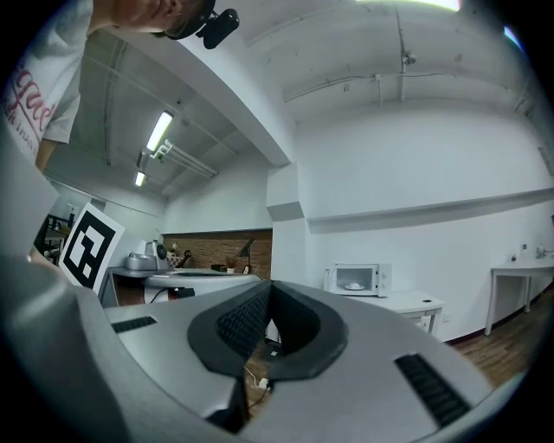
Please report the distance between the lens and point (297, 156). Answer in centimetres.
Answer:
approximately 170.0 cm
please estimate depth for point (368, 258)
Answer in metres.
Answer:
approximately 1.109 m
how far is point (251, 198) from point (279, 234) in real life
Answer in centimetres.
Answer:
approximately 81.0 cm
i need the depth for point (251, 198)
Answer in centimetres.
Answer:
approximately 199.3 cm
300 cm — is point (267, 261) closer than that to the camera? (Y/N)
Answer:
Y
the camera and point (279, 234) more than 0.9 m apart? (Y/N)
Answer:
Y
